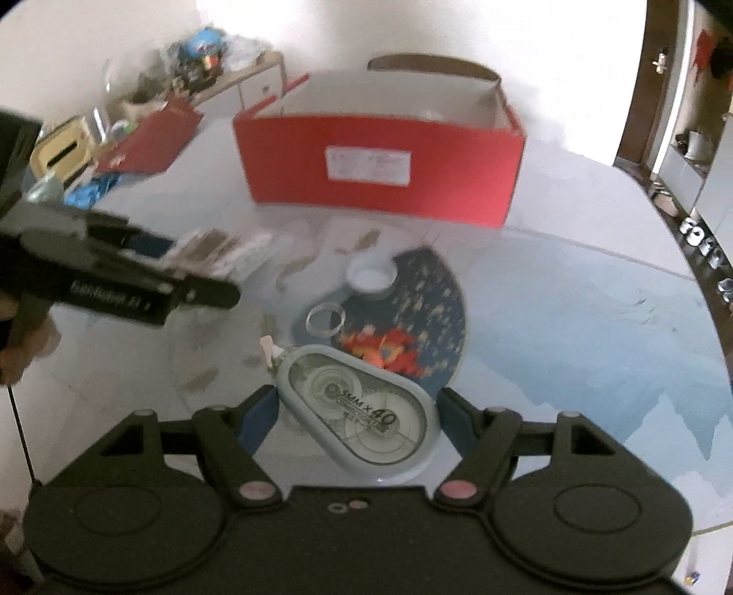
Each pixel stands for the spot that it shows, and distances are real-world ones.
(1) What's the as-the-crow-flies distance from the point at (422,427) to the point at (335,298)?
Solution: approx. 16.0 centimetres
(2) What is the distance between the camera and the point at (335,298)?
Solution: approx. 27.0 centimetres
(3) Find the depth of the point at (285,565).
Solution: approx. 3.8 centimetres
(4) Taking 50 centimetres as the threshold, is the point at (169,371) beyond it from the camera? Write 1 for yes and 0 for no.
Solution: 0
